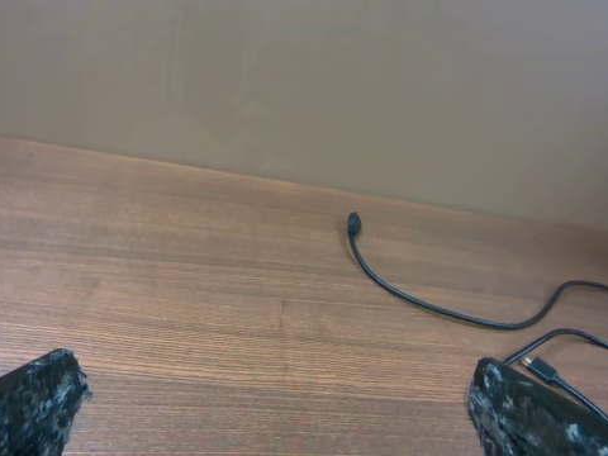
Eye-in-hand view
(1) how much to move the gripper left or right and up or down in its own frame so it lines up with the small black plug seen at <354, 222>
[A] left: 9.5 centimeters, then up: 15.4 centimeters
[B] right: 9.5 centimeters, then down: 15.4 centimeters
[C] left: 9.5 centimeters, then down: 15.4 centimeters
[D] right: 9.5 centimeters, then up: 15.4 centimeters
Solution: B
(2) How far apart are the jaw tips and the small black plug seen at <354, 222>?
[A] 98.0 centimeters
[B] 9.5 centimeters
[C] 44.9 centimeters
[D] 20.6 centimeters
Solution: C
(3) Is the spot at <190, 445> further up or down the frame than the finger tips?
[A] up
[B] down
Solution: B
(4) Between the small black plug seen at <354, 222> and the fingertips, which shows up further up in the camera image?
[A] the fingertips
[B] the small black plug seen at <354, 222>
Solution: B
